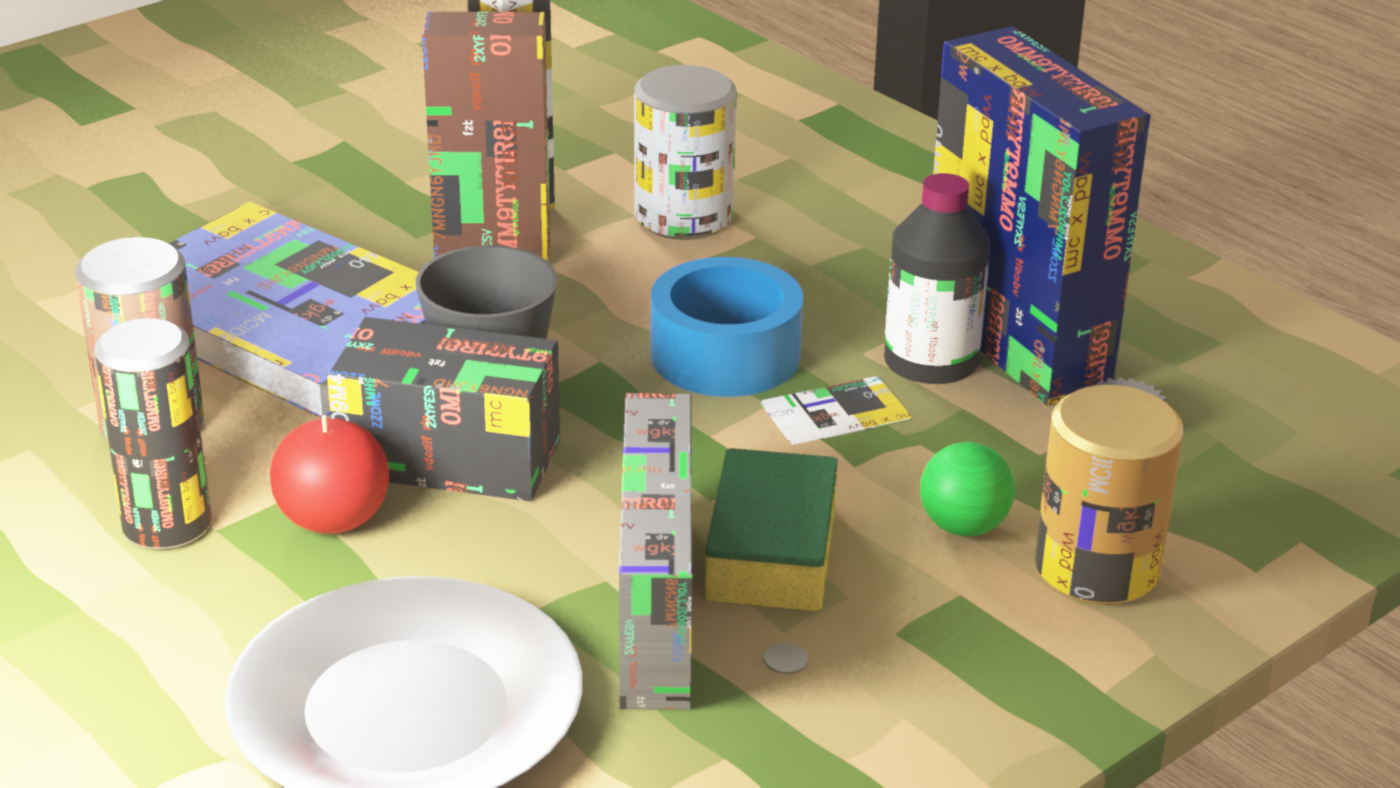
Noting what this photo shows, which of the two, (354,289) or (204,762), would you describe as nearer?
(204,762)

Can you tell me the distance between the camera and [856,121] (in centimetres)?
184.8

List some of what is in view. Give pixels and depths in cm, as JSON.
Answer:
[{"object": "can", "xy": [684, 151], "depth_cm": 163.6}, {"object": "card", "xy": [835, 410], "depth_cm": 149.2}]

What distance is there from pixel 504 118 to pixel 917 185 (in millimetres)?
355

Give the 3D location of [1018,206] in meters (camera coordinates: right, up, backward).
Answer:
(0.205, 0.121, -1.470)

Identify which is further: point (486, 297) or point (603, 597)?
point (486, 297)

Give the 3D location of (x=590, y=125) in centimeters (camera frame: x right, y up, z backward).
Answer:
(-8.8, 21.6, -183.4)

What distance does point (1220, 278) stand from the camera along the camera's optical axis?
5.399ft

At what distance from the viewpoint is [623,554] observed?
1.205 metres

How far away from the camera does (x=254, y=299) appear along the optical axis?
1.546 metres

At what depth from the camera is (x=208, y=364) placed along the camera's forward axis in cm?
152.7

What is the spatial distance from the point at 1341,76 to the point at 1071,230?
2.548 metres

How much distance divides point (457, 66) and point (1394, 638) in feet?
4.829

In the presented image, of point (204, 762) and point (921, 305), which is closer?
point (204, 762)

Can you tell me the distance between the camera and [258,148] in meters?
1.792

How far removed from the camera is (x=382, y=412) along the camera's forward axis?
54.66 inches

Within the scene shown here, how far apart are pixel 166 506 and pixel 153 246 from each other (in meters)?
0.178

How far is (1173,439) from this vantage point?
4.196 feet
